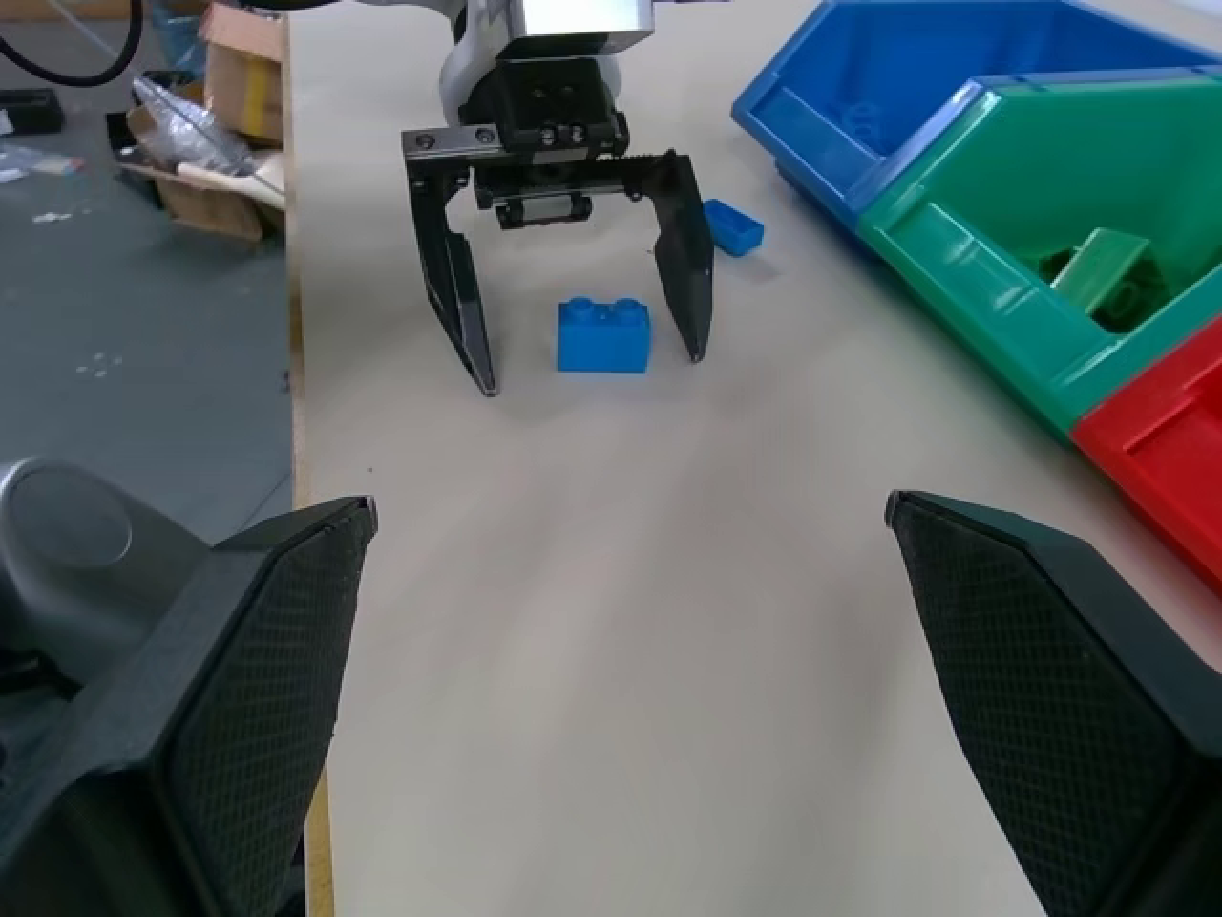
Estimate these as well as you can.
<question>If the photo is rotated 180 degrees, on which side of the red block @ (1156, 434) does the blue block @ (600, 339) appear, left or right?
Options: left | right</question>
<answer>right</answer>
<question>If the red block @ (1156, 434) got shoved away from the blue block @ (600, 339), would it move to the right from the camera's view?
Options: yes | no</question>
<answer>yes</answer>
